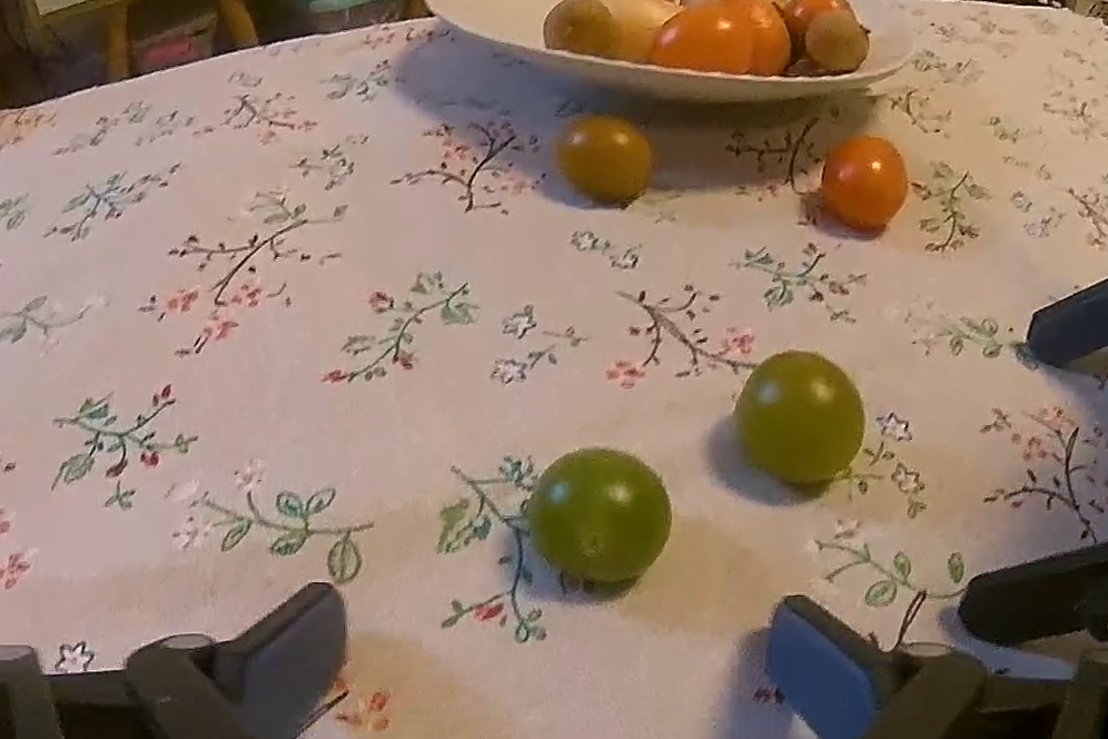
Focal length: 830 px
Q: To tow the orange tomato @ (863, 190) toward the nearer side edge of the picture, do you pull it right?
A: Yes.
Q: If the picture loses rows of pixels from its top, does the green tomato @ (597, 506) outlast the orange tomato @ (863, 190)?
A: Yes.
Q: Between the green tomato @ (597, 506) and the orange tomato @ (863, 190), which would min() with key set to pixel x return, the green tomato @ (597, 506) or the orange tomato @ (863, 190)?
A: The green tomato.
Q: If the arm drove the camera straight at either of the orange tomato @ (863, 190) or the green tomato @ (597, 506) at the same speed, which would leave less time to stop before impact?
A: The green tomato.
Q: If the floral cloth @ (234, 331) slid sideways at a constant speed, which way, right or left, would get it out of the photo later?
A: Right.
